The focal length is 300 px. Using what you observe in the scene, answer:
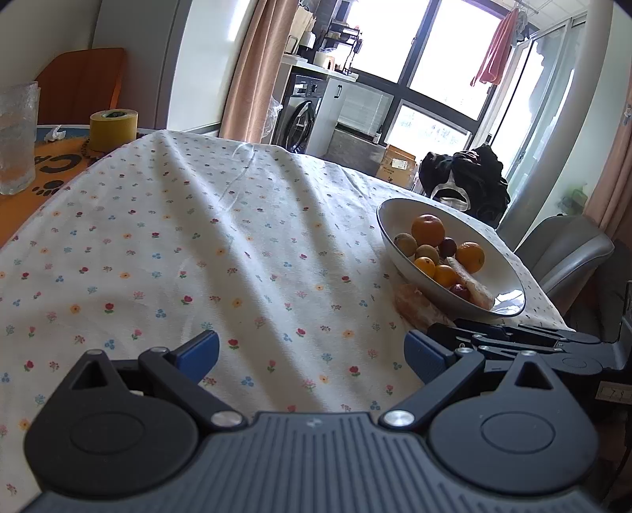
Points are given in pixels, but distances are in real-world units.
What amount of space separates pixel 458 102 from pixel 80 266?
2.908 meters

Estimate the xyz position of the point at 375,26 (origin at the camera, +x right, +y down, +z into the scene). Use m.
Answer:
(0.600, -2.264, 2.086)

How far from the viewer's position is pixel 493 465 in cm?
3.9

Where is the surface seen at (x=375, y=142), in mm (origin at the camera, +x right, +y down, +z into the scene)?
(600, -1161, 2623)

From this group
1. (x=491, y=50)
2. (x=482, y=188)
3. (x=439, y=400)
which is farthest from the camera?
(x=491, y=50)

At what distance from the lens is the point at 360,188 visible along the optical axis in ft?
1.481

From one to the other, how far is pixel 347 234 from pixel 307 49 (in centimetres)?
199.9

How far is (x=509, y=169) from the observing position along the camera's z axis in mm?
1320

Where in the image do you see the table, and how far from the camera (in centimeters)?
[237, 244], 23.6 centimeters

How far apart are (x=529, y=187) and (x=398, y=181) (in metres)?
1.395

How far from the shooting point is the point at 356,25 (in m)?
2.061

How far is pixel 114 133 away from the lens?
321 millimetres

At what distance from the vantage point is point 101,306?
0.515ft

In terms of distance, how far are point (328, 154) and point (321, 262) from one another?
2735mm

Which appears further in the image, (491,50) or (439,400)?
(491,50)

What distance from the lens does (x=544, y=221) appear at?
1004mm

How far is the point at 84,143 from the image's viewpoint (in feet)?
1.068

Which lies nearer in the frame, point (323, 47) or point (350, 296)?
point (350, 296)
